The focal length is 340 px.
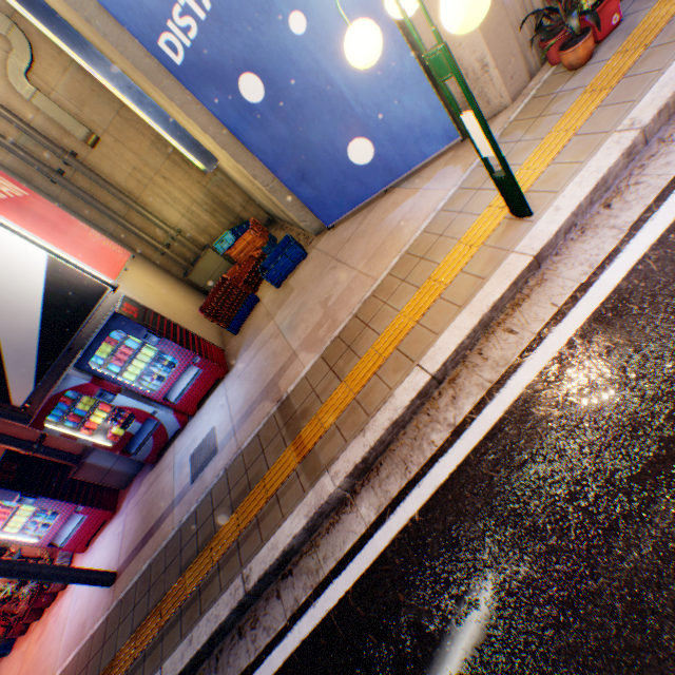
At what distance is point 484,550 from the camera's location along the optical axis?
229 cm

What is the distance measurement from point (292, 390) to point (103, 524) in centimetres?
541

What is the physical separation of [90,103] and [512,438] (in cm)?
1011

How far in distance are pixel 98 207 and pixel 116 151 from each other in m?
1.37

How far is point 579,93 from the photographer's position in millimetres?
3637

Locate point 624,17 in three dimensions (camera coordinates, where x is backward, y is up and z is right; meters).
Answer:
(-3.76, 3.57, 3.20)

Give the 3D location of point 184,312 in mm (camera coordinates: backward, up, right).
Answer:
(-7207, 529, -3277)

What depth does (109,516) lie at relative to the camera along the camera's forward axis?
256 inches

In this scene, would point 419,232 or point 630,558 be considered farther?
point 419,232

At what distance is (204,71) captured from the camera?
4.51 metres

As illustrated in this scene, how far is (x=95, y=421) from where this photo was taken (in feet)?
19.1

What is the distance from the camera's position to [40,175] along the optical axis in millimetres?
7492

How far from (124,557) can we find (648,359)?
7147 mm

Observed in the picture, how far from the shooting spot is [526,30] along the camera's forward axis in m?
4.09

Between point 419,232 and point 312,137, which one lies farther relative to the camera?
point 312,137

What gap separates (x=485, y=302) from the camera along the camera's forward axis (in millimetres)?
3074

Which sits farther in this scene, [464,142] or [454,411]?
[464,142]

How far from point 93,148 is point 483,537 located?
33.2 ft

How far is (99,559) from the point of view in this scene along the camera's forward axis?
6.03 metres

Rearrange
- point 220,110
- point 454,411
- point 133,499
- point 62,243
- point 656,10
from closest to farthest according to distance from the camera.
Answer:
point 454,411 → point 656,10 → point 220,110 → point 62,243 → point 133,499

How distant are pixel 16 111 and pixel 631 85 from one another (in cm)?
1040

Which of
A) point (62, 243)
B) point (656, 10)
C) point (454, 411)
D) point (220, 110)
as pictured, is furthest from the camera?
point (62, 243)

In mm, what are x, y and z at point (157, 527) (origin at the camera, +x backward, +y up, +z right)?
(-5152, -2906, -2745)
